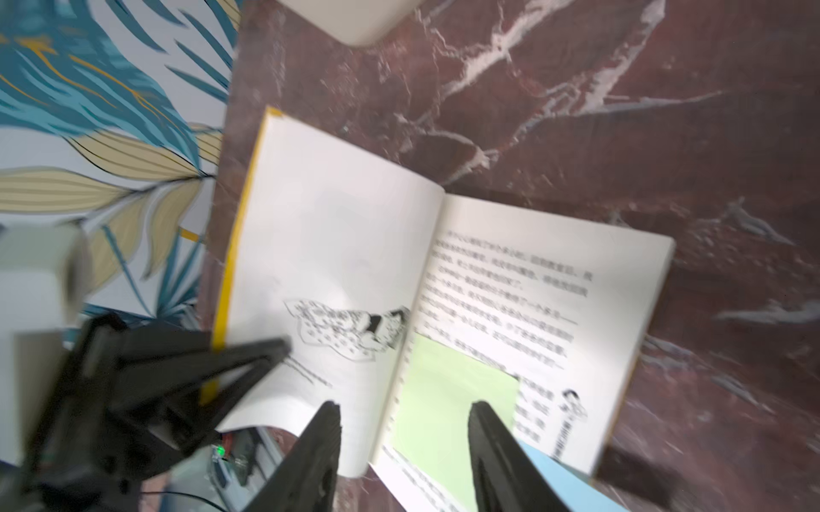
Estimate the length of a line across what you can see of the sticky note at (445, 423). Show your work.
True size ≈ 8.5 cm
Edges: (425, 472), (473, 358)
Apparent size = √((473 − 425)² + (472 − 358)²) = 124 px
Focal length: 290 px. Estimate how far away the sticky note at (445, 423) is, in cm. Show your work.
Distance = focal length × true size / apparent size = 290 × 8.5 / 124 = 19.9 cm
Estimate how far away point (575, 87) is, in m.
0.17
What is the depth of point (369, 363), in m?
0.19
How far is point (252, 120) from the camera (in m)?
0.47
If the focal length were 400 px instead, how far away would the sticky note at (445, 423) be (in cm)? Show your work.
Distance = focal length × true size / apparent size = 400 × 8.5 / 124 = 27.4 cm
